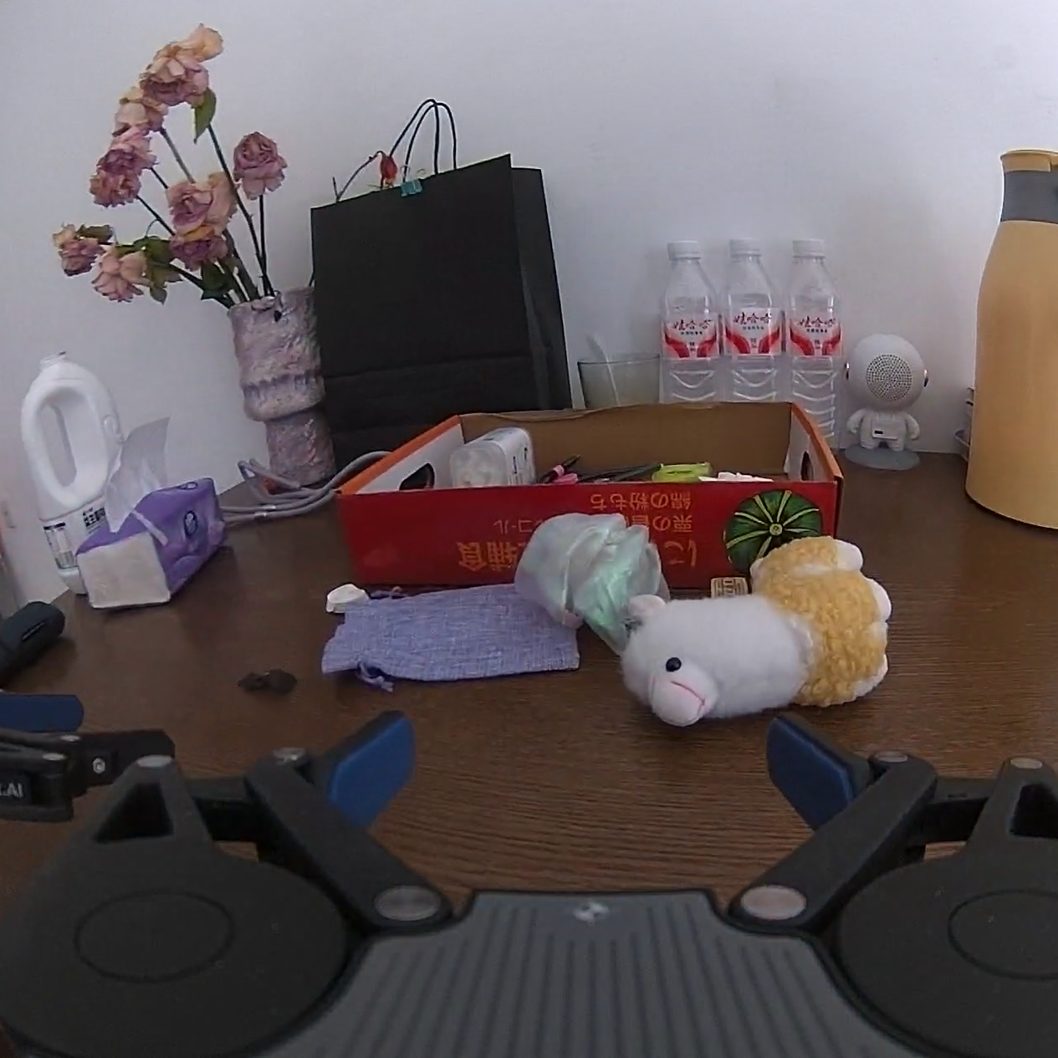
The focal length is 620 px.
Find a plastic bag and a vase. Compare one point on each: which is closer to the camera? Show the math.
Plastic bag: pixel (584, 564), depth: about 31.7 cm
Vase: pixel (278, 354), depth: about 62.6 cm
Comparison: 31.7 < 62.6
Answer: plastic bag
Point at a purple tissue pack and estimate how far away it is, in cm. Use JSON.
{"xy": [142, 561], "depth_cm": 42.0}
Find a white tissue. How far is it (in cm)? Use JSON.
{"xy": [138, 474], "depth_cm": 46.1}
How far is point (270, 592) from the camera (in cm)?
44.3
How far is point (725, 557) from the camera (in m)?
0.371
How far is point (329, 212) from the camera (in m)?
0.550
